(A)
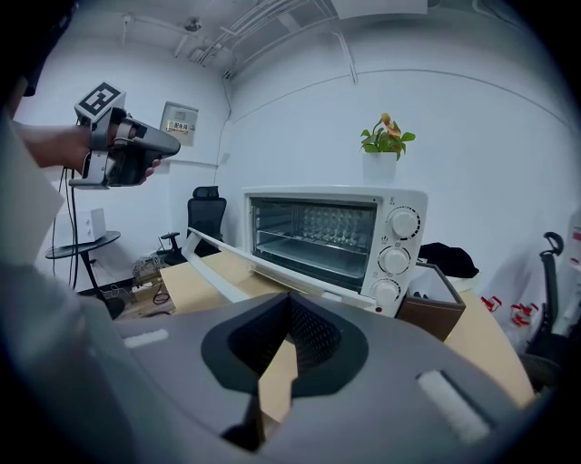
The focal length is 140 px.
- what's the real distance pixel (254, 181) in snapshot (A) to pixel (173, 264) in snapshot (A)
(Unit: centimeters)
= 119
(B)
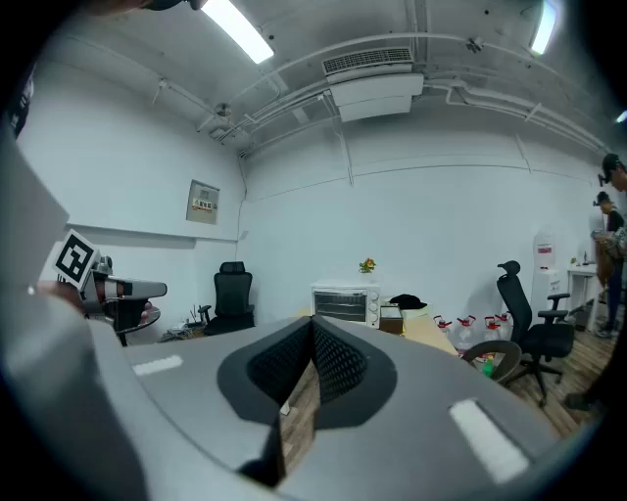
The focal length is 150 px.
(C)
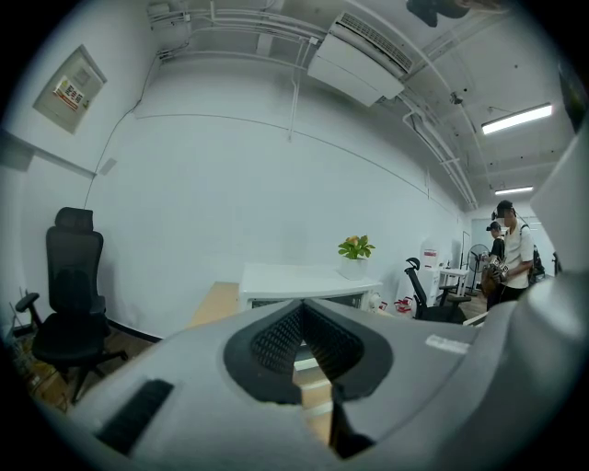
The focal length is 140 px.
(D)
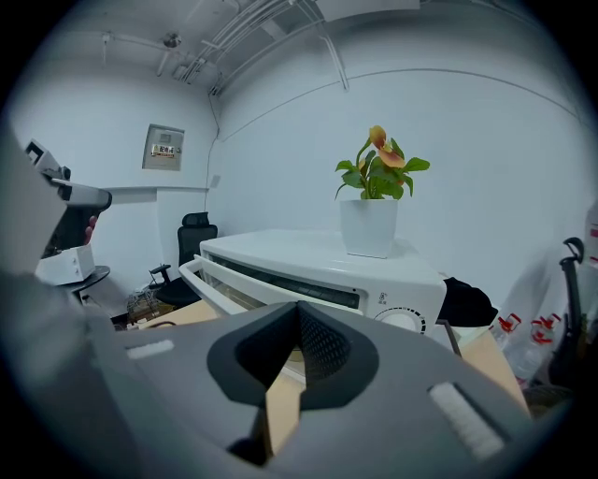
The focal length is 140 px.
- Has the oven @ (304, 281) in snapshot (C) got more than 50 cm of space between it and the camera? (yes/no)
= no
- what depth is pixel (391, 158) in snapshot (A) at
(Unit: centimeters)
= 20
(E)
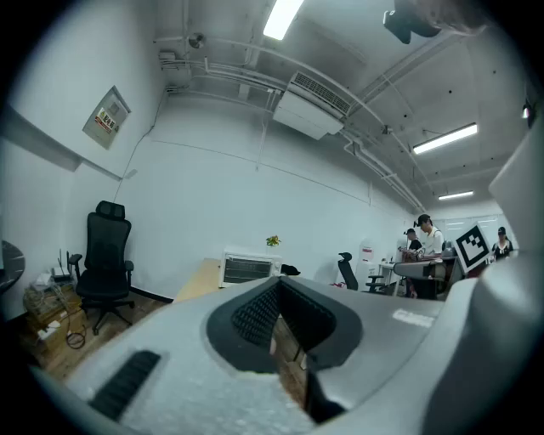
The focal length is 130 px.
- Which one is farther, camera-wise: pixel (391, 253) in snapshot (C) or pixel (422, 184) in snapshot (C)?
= pixel (422, 184) in snapshot (C)
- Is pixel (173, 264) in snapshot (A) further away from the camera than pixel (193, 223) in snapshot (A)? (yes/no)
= no
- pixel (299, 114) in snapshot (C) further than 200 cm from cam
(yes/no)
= no
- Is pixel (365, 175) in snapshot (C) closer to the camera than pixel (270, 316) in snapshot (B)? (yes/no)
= yes
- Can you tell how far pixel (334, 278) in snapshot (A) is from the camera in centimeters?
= 29
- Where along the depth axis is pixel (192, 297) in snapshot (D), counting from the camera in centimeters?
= 100
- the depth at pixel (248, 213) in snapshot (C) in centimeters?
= 104
